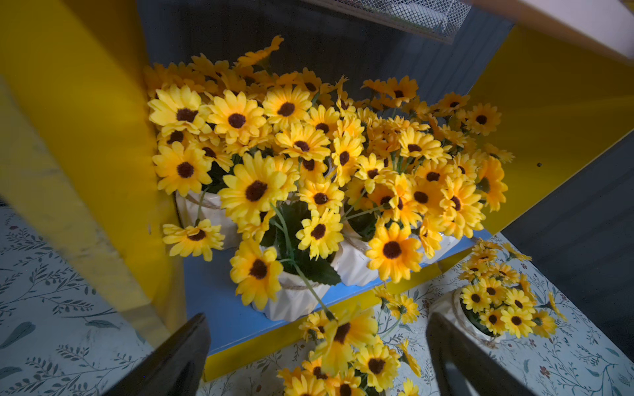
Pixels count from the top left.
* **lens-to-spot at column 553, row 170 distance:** 32.7 centimeters
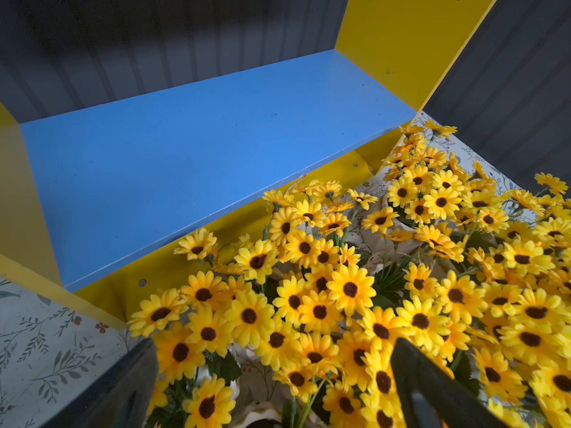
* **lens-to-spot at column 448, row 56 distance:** 33.8 centimeters
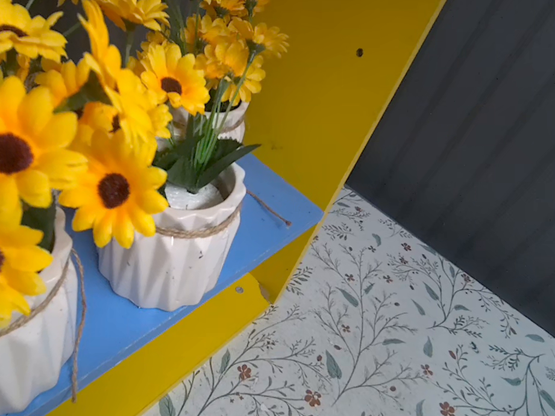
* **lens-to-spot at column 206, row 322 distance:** 41.9 centimeters
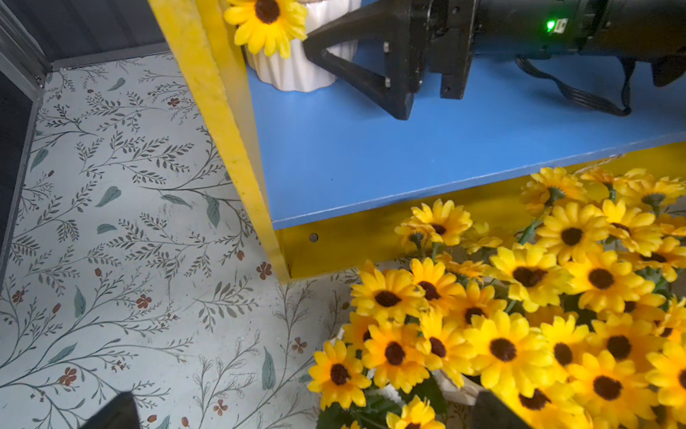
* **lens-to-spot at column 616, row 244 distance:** 28.3 centimeters
